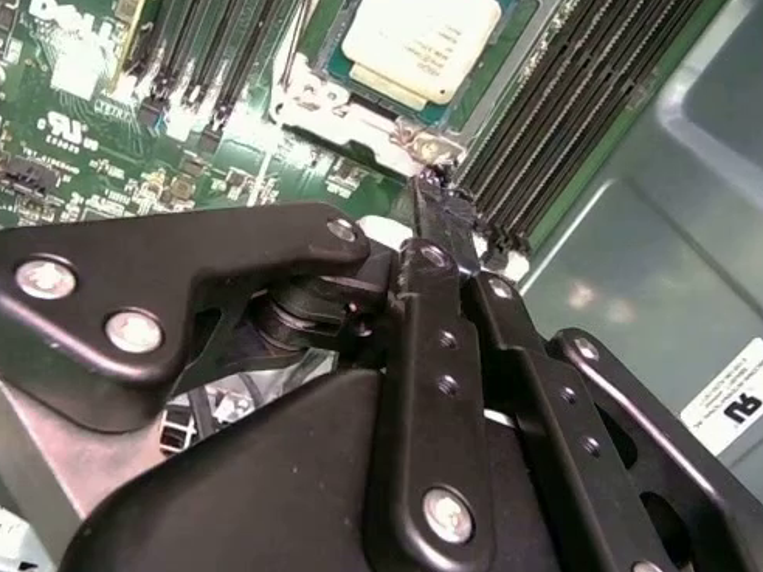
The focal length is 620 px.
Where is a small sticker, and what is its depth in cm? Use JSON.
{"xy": [749, 386], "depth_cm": 15.3}
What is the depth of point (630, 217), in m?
0.22
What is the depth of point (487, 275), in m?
0.13
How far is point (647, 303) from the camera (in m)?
0.20
